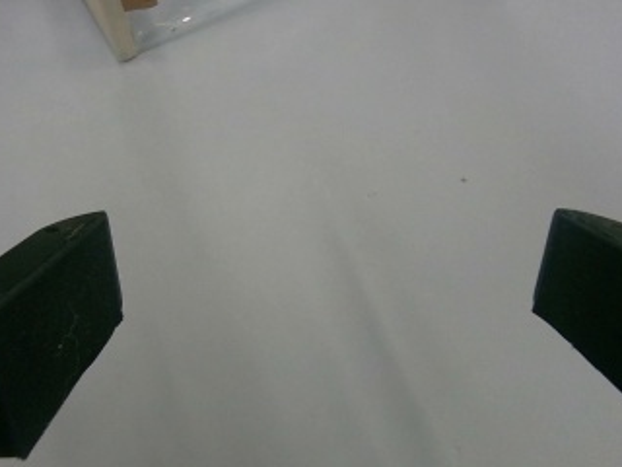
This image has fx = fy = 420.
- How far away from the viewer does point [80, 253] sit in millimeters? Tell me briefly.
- Roughly 74 mm.
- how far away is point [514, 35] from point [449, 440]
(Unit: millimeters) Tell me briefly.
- Best guess: 211 mm.
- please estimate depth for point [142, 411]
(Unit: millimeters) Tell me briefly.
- I'd say 183 mm.
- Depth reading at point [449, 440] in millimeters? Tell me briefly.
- About 178 mm.
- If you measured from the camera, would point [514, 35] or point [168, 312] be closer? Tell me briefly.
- That would be point [168, 312].
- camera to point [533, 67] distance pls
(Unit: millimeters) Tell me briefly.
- Estimated at 230 mm.
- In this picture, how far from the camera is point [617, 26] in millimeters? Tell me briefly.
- It's 236 mm away.
